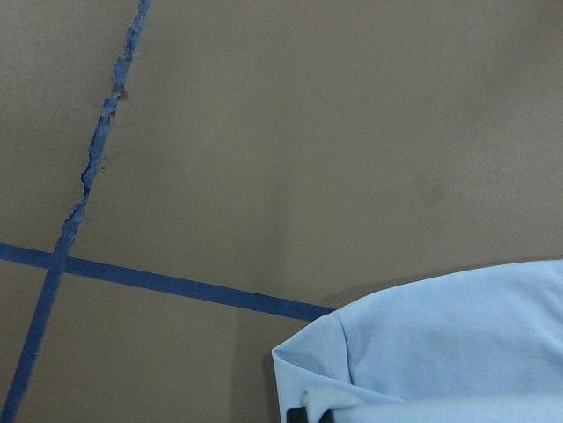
Can you tell how far pixel (259, 216) is from the camera? approx. 26 cm
What distance separates pixel (452, 222) from pixel (347, 99)? approx. 11 cm
Straight-line distance, pixel (87, 130) to pixel (495, 291)? approx. 28 cm
What distance is pixel (508, 271) from the camera at? approx. 25 cm
Less than 22 cm from the camera: is that where pixel (413, 33) is? Return a boolean. false
Find out if pixel (347, 99) is farther than 37 cm from the camera
Return a boolean. false
